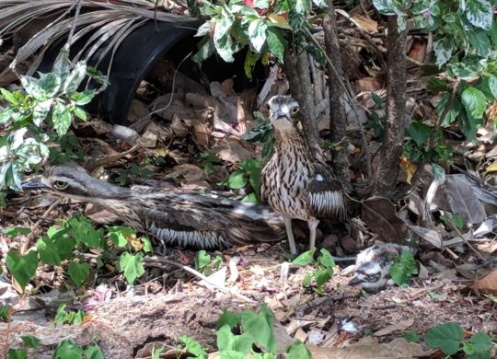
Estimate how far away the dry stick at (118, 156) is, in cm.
574.2
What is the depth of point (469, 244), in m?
4.619
